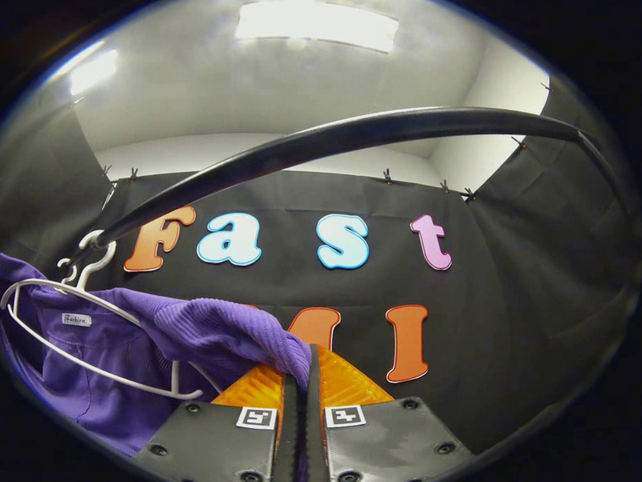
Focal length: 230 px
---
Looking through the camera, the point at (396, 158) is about 2.282 meters away.
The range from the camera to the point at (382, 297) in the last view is 0.703 meters.
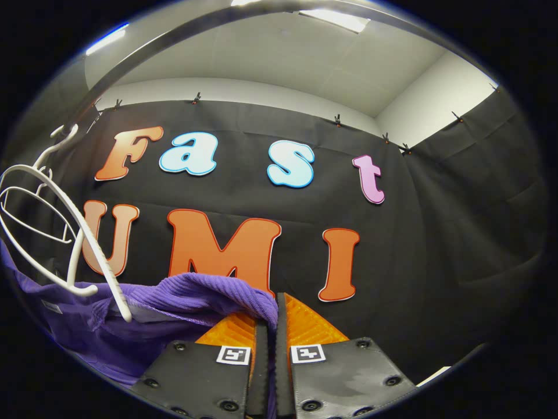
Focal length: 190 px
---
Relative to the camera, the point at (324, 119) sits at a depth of 0.965 meters.
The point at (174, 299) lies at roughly 0.122 meters from the camera.
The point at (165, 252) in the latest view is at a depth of 0.474 meters.
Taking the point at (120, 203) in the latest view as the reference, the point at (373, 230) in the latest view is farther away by 0.246 meters.
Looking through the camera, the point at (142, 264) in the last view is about 0.435 meters away.
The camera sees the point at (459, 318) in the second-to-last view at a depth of 0.692 meters.
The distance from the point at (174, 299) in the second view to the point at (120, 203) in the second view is 0.599 meters.
